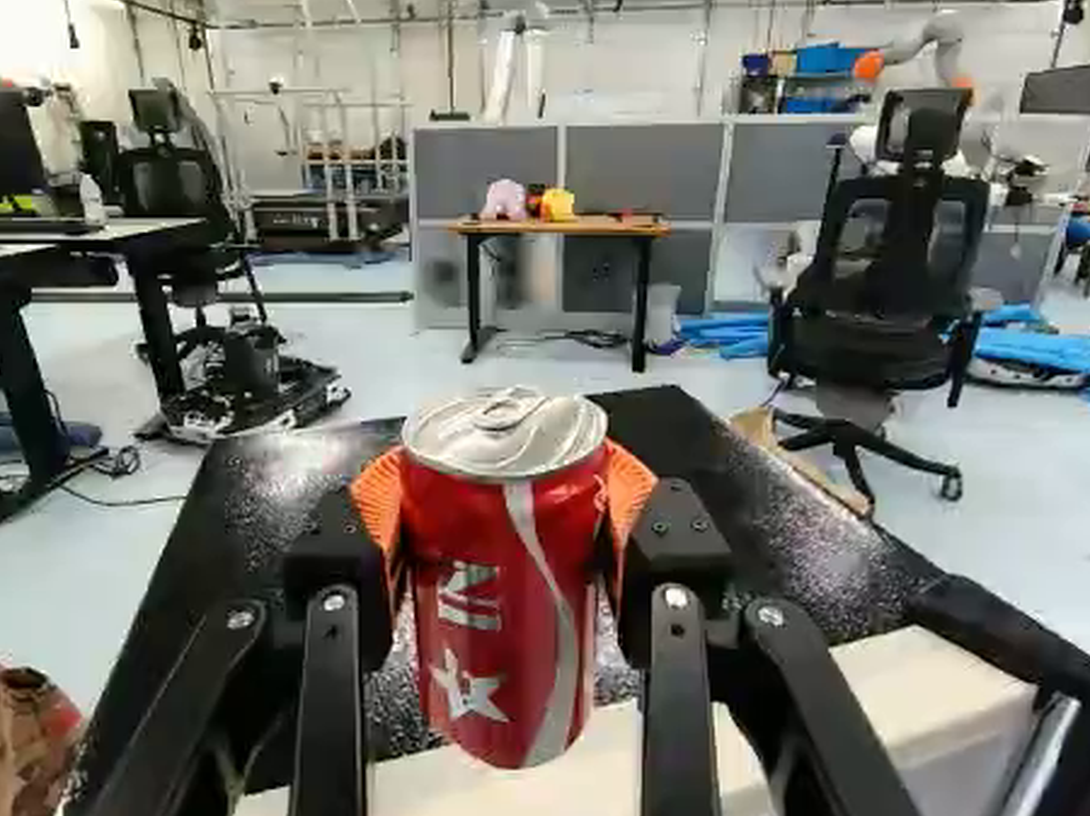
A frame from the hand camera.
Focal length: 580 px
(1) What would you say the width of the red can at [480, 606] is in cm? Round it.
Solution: About 5 cm.
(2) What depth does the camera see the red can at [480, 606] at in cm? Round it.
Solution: About 15 cm.
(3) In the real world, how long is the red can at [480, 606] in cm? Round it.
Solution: About 11 cm.
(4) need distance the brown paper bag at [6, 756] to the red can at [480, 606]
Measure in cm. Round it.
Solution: About 119 cm.
